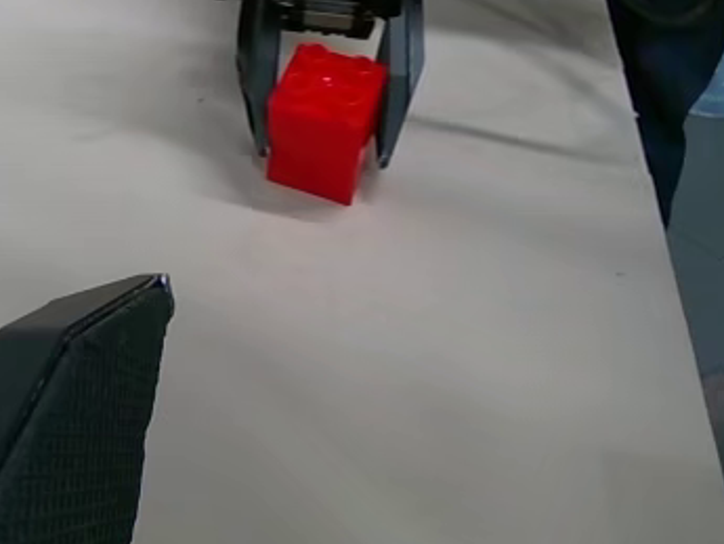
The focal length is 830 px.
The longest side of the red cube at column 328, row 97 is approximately 4.7 cm.
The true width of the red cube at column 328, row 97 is 3.3 cm.
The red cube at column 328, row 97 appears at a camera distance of 26.7 cm.
